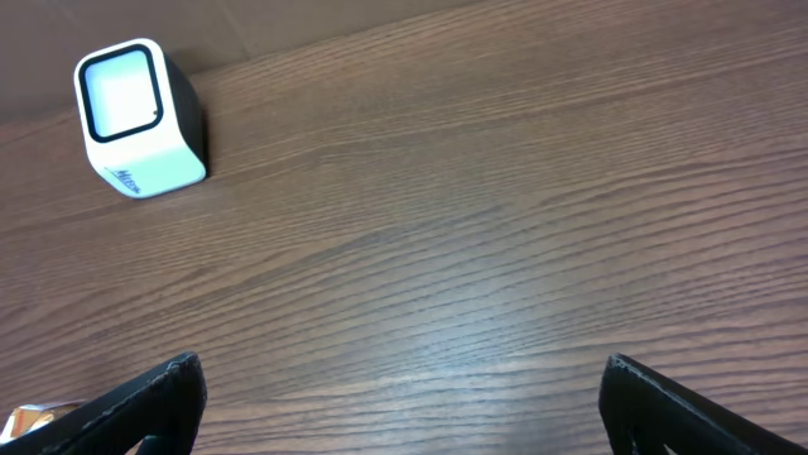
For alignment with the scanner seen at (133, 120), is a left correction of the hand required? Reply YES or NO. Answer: YES
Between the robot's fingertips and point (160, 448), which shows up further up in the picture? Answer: In the picture, the robot's fingertips appear further up.
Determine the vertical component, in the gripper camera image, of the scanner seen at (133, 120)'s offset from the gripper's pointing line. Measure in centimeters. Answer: In the end effector frame, the vertical misalignment between the approach axis and the scanner seen at (133, 120) is 0.5 cm up.
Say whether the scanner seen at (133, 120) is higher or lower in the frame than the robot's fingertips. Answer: In the frame, the scanner seen at (133, 120) appears higher than the robot's fingertips.
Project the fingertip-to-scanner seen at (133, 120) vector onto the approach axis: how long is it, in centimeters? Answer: The axial distance from the jaws to the scanner seen at (133, 120) is 30.2 cm.
